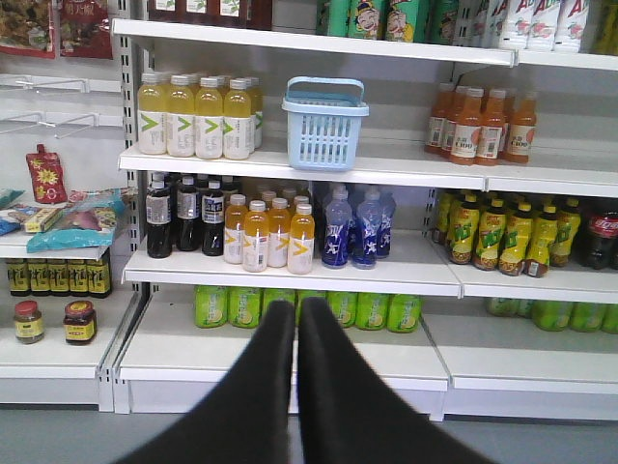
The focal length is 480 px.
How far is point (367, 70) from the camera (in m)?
1.429
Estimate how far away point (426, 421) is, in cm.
6.9
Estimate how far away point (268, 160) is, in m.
1.186
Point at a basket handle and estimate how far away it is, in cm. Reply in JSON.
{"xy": [299, 79], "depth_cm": 105.2}
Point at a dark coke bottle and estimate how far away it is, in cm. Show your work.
Location: (213, 215)
Opposite edges: (213, 181), (213, 255)
Size in pixels = 255 − 181 = 74 px
Actual size ≈ 20.8 cm
Distance from the camera = focal length × actual size ÷ size in pixels = 480 × 20.8 ÷ 74 = 134.9 cm
